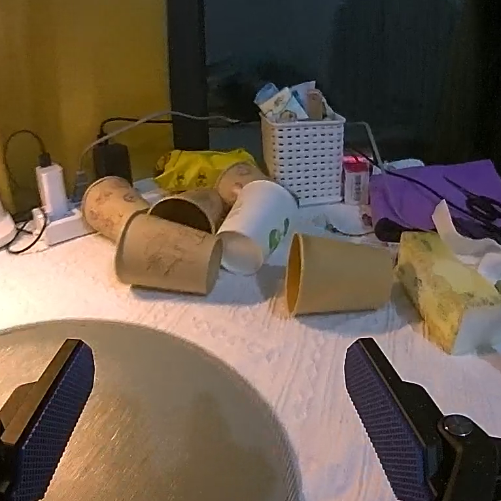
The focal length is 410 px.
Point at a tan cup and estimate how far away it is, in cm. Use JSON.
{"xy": [336, 273], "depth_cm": 30.0}
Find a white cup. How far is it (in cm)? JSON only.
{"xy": [258, 224], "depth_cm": 37.7}
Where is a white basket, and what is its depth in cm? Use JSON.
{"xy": [303, 159], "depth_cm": 50.2}
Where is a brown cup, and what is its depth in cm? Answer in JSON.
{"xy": [168, 254], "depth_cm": 34.3}
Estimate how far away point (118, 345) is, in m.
0.304
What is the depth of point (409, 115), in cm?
92.3
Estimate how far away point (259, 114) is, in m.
0.538
